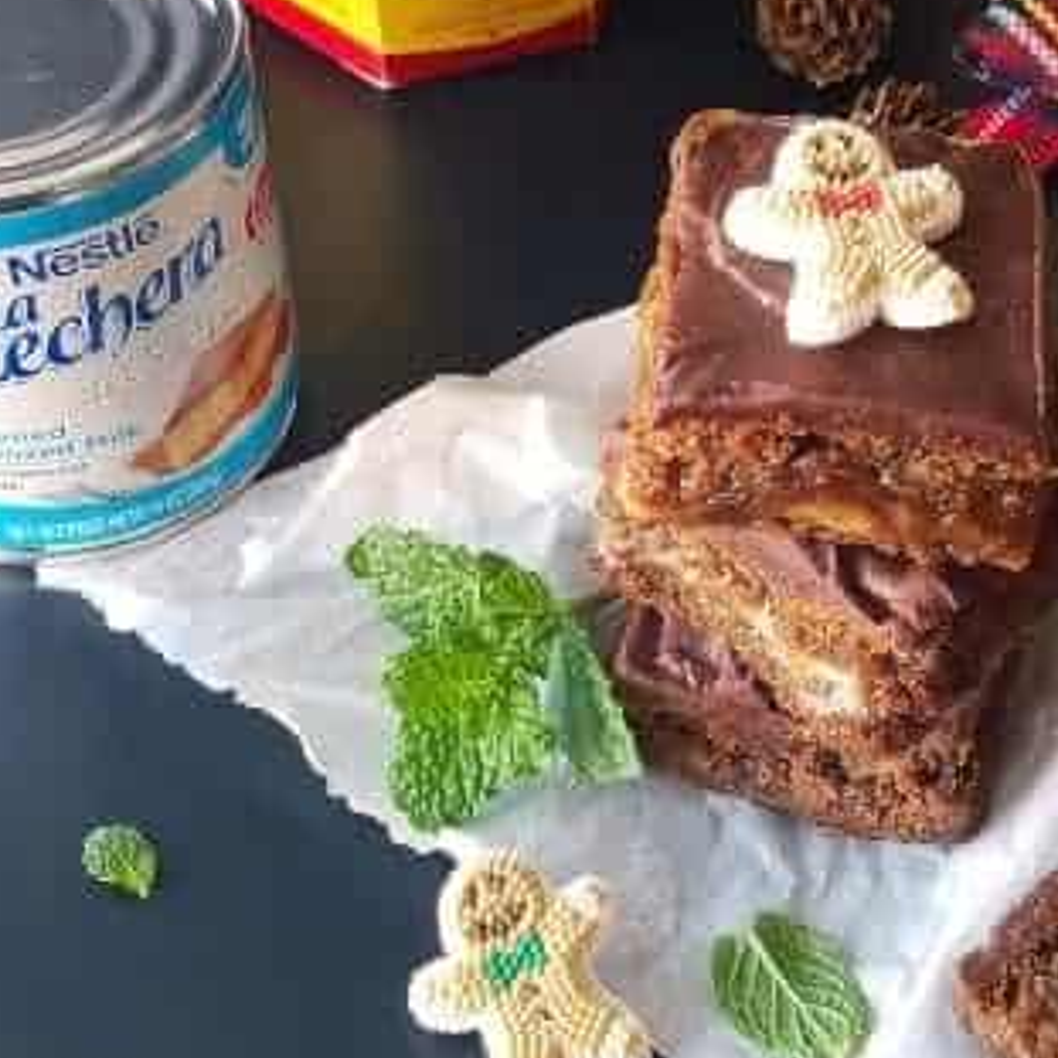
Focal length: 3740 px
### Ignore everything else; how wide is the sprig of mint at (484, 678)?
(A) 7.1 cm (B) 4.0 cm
B

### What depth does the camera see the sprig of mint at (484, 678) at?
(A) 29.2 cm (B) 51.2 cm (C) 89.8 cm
B

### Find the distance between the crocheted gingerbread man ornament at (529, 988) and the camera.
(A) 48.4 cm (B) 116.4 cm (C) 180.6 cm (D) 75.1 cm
A

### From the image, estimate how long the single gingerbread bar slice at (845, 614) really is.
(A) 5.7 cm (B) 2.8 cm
A

